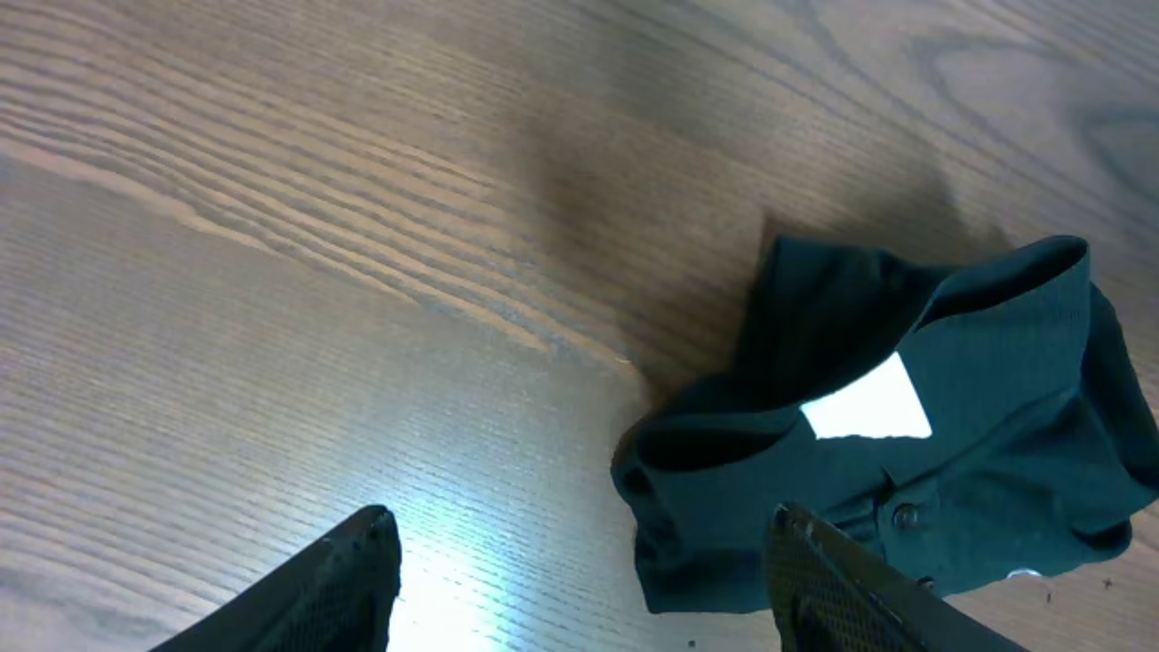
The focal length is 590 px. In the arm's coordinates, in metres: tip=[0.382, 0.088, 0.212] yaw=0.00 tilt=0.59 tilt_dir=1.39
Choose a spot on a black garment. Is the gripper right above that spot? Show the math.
Black garment: pixel (991, 498)
Where the gripper would land: (530, 438)
Offset right in the picture: about 0.198 m
Offset up in the picture: about -0.020 m
Picture right, in the arm's axes = (cos(yaw), sin(yaw)) = (cos(0.00), sin(0.00)) = (1.000, 0.000)
Picture up, in the arm's axes = (-sin(yaw), cos(yaw)) = (0.000, 1.000)
Move = offset right * picture right + offset up * picture up = 0.198 * (1.000, 0.000) + (-0.020) * (0.000, 1.000) = (0.198, -0.020) m
Target = tip + move = (0.382, 0.088) + (0.198, -0.020) = (0.580, 0.068) m
Length of the move = sqrt(0.198^2 + (-0.020)^2) = 0.199 m
Lined up (within 0.02 m)? 0.199 >= 0.02, so no
